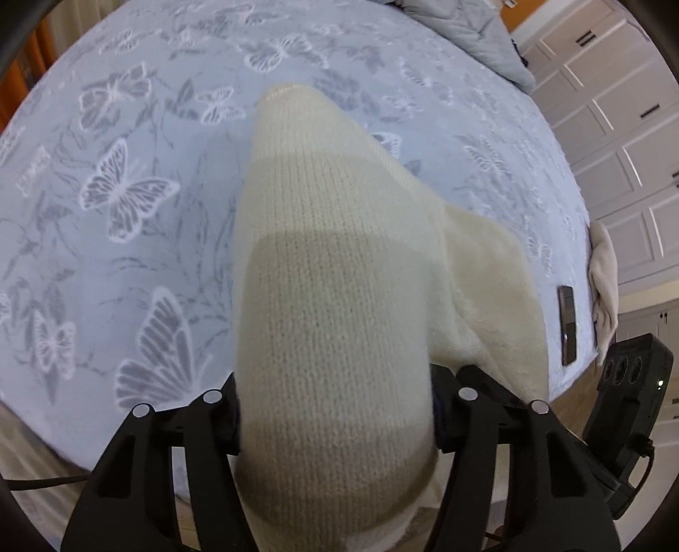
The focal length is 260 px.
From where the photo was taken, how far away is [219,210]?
20.4 cm

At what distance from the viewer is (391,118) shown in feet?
1.017

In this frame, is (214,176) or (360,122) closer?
(214,176)

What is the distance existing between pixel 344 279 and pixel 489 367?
121mm

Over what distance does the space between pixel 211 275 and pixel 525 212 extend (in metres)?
0.499

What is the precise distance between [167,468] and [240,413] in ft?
0.111

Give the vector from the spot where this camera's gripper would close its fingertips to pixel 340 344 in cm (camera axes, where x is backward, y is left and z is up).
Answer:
(5.7, -0.1, 1.5)

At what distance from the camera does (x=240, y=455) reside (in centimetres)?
6.7

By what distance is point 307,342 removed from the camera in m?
0.073

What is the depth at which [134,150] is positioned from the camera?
182mm

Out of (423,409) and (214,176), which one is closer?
(423,409)

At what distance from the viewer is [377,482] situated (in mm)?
61

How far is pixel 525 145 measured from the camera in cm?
49.6

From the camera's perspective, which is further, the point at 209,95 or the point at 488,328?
the point at 209,95

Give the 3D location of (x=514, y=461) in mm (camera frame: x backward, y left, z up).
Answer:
(-53, -56, -59)

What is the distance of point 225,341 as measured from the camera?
0.184m

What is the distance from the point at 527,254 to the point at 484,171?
15.5 cm

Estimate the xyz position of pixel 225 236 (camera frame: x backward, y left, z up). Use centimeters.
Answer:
(-20.2, 9.4, 3.3)

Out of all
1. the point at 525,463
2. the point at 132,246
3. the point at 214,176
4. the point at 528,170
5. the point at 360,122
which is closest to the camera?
the point at 525,463

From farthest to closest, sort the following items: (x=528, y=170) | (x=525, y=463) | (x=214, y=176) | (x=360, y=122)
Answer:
(x=528, y=170) → (x=360, y=122) → (x=214, y=176) → (x=525, y=463)

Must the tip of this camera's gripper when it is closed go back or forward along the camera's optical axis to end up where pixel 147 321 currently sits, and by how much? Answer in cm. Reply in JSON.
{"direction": "forward", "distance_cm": 3.3}

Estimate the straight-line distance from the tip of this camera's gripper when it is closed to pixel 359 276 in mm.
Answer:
59

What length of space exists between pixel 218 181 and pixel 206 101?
0.396 feet

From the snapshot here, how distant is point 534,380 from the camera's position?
0.119 metres

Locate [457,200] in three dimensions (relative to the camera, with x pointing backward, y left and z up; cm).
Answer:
(-30.9, -15.6, 9.9)

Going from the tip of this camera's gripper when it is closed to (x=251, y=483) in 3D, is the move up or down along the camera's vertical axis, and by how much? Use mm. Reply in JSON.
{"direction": "down", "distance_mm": 33}

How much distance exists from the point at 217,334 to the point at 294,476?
0.147m
